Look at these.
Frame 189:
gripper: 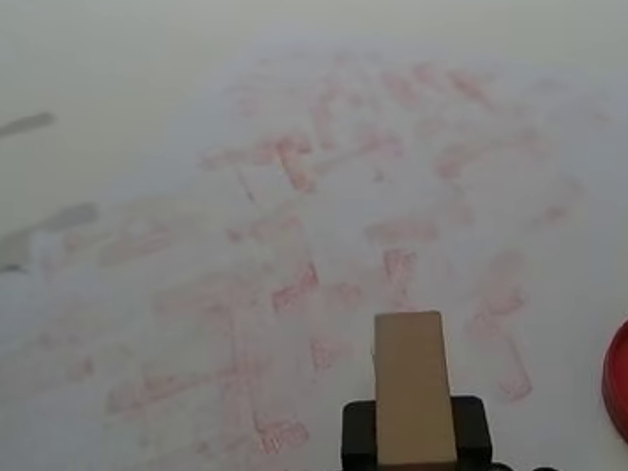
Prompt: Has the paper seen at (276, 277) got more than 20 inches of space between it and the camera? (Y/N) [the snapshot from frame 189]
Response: N.

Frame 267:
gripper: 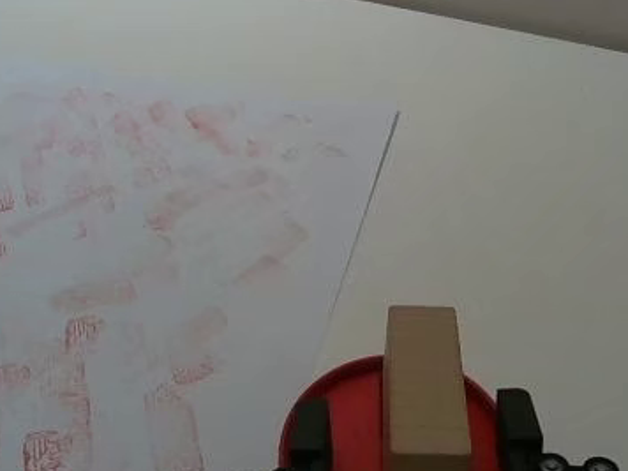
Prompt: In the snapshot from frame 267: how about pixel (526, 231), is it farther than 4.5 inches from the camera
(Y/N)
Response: Y.

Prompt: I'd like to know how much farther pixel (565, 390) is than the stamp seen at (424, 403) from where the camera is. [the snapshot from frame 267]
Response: Approximately 2.0 inches.

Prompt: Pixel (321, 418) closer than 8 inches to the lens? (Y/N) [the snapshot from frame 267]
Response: Y.

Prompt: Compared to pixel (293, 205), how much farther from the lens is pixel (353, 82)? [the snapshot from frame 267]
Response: Approximately 3.1 inches.

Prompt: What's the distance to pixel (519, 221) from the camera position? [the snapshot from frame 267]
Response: Approximately 10.6 inches.

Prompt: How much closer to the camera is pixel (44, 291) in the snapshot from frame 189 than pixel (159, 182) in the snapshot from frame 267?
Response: 1.7 inches.

